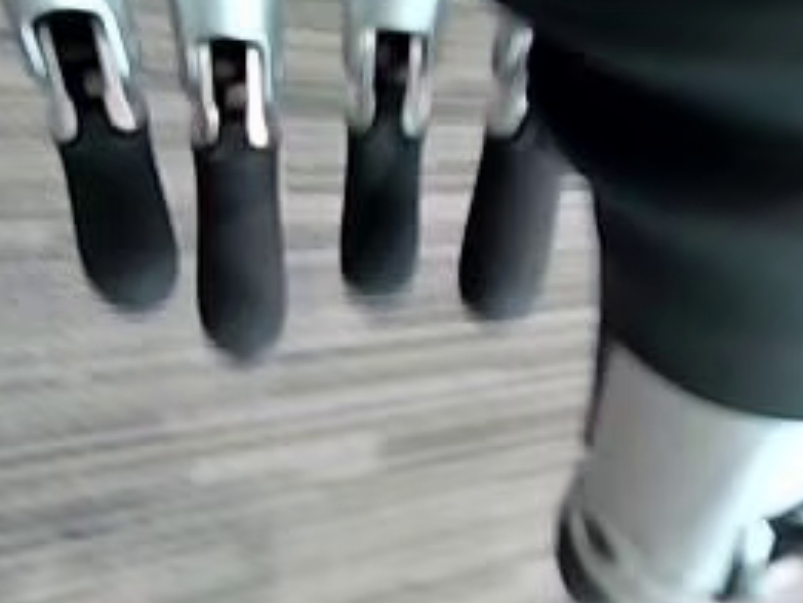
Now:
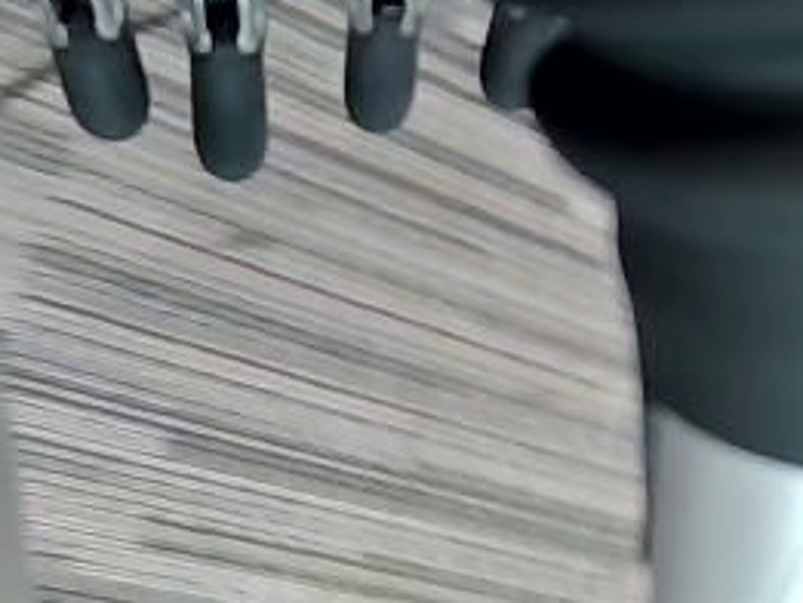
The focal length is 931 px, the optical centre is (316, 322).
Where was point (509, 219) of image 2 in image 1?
out of view
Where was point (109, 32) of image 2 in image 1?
on the gripper
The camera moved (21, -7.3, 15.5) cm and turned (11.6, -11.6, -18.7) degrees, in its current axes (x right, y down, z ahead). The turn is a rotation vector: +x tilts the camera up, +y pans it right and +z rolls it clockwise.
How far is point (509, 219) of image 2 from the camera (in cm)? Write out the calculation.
Same point in image 1: out of view, so can't triangulate
Estimated depth: about 65.4 cm
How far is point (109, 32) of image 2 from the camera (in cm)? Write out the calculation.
Same point in image 1: it moves with the camera, so can't triangulate
Estimated depth: about 15.0 cm
